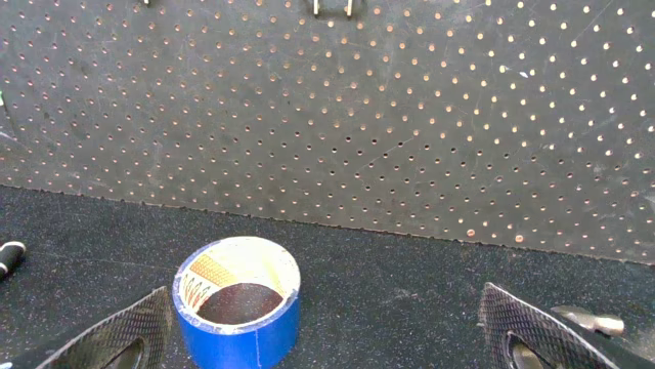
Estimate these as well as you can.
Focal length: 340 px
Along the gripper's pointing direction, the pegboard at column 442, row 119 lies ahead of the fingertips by 23.7 centimetres.
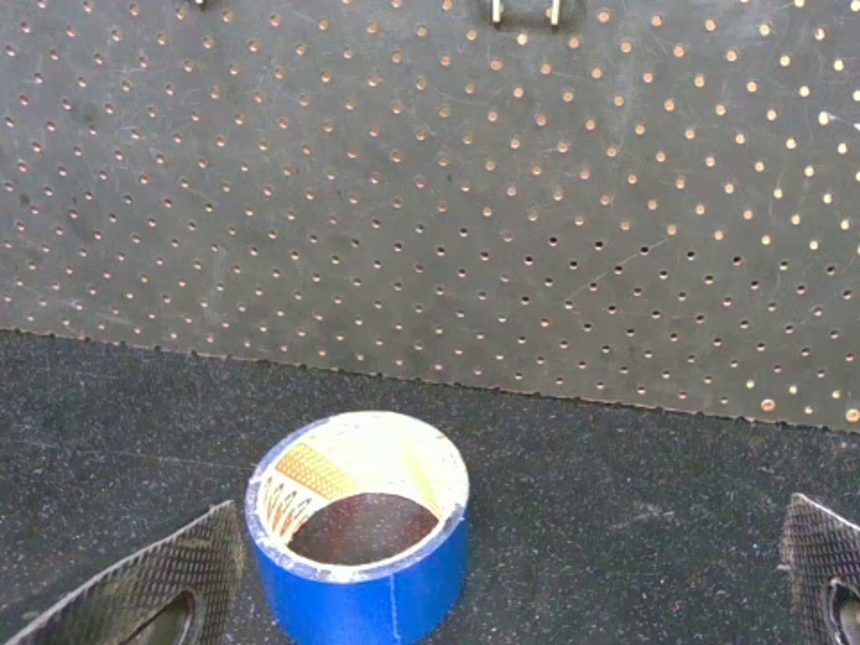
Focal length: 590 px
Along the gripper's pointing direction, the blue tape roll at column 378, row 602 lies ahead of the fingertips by 6.7 centimetres.
